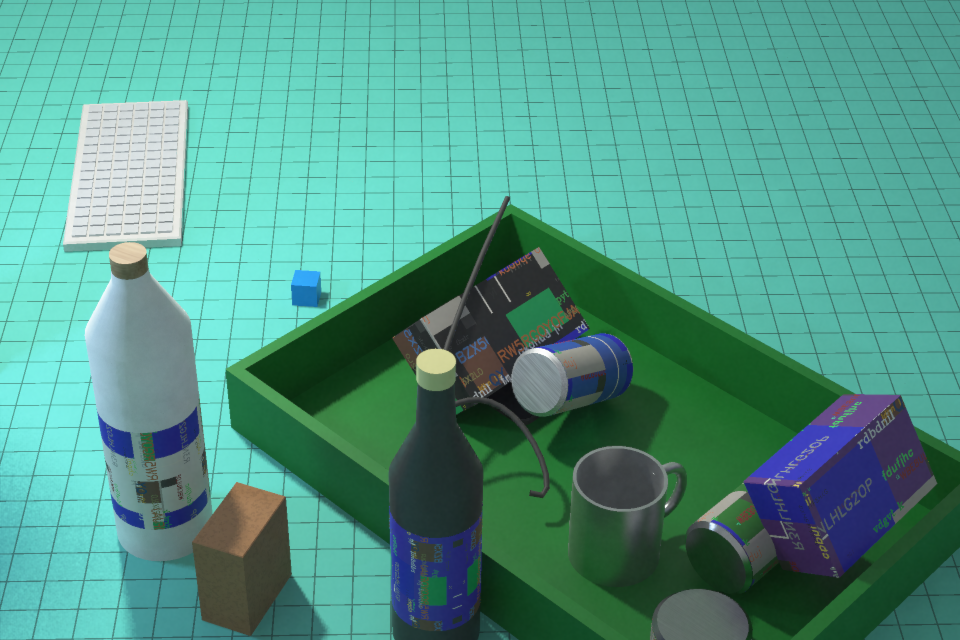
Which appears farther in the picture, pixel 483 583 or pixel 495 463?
pixel 495 463

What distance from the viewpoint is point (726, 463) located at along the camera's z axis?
164.1 centimetres

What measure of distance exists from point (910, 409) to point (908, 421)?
228 mm

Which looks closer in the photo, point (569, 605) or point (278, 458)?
point (569, 605)

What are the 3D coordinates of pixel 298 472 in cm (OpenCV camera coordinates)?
(-17.3, 14.5, 161.6)

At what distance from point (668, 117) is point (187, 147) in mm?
602

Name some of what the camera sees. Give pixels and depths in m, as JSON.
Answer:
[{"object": "block", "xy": [306, 288], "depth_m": 1.816}]

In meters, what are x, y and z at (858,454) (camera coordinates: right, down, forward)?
(0.324, 0.115, 1.455)

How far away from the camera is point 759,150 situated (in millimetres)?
2091

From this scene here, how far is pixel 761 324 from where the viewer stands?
181.8 cm

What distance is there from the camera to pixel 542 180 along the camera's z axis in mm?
2031

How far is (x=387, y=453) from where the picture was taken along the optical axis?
164.5 cm

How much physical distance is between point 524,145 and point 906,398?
604 mm

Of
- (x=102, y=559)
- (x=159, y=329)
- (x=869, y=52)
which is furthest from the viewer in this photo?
(x=869, y=52)

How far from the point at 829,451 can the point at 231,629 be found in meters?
0.54

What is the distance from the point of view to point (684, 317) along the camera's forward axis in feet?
5.64

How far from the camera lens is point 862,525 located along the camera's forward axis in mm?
1456

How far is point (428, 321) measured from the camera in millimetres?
1632
